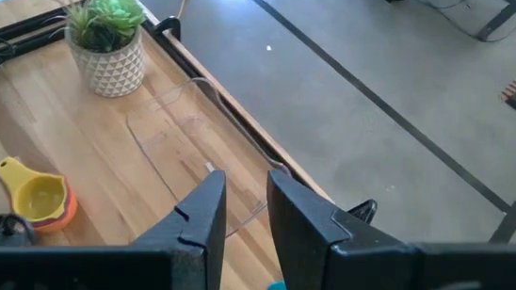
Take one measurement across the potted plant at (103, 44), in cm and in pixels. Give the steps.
Physical size ≈ 12.3 cm
Edges: (69, 44), (141, 44)
Size in the image = 141 - 69 = 72 px
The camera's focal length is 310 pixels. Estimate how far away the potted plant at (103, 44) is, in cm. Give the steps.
Depth = focal length · physical size / size in the image = 310 · 12.3 / 72 = 53.0 cm
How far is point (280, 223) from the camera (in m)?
0.088
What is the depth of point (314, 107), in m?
1.794
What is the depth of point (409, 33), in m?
2.296
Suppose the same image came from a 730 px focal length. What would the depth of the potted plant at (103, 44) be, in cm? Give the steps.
Depth = focal length · physical size / size in the image = 730 · 12.3 / 72 = 124.7 cm
